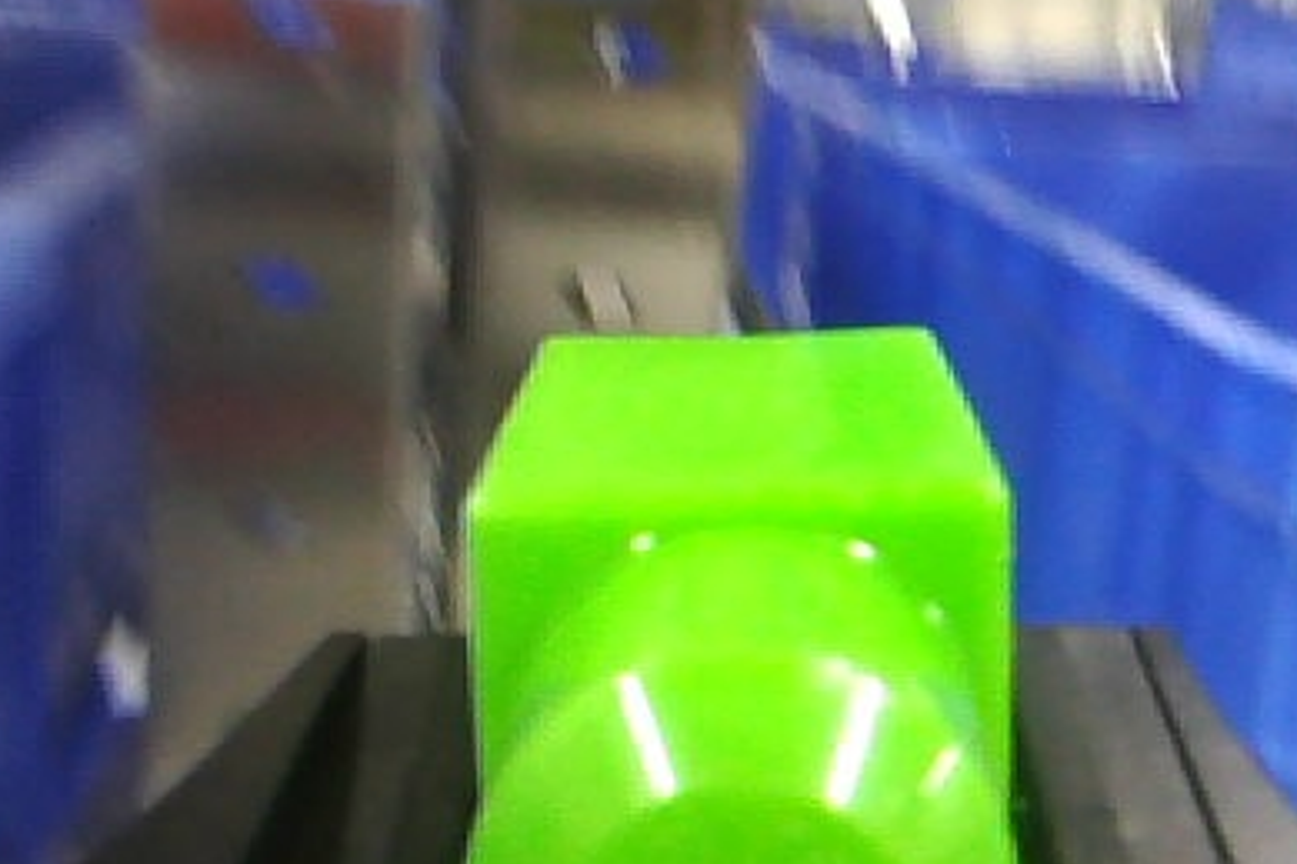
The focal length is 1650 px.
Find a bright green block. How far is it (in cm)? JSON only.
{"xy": [745, 858], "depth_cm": 7.7}
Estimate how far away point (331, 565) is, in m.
0.30
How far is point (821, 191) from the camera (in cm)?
63.7
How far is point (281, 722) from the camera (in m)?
0.09
